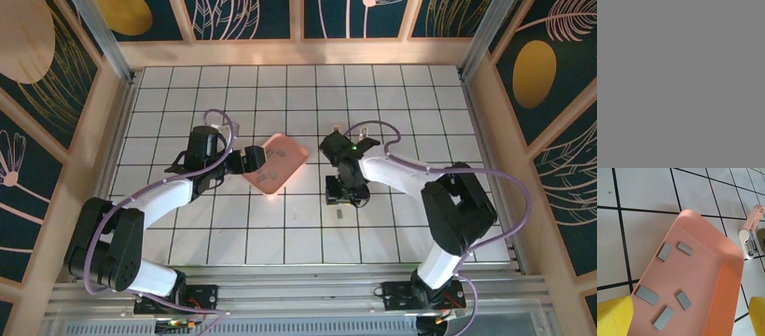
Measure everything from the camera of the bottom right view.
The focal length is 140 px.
**Question:** What side-to-side motion aligns the claw with the staples at 683,300 (cm)?
**Answer:** left: 0.9

**Question:** Which direction and how far sideways to align the fingertips with the pink-and-white stapler at 749,239 (cm)?
**Answer:** right: 12.8

**Question:** Check whether the pink tray at 732,273 lies right of the TCP.
**Answer:** Yep

